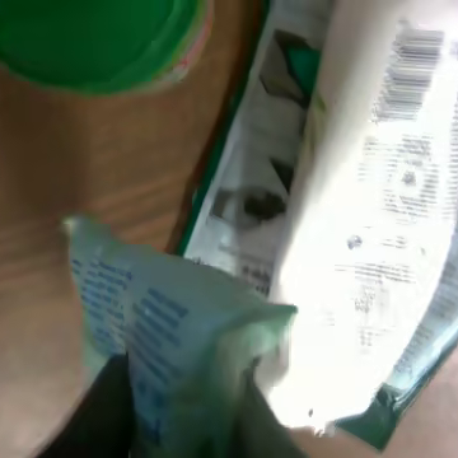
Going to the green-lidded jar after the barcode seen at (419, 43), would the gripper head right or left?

Left

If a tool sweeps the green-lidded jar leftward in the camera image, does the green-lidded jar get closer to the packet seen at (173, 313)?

No

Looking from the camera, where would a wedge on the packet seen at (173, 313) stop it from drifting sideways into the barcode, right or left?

Right

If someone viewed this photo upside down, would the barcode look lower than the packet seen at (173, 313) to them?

Yes

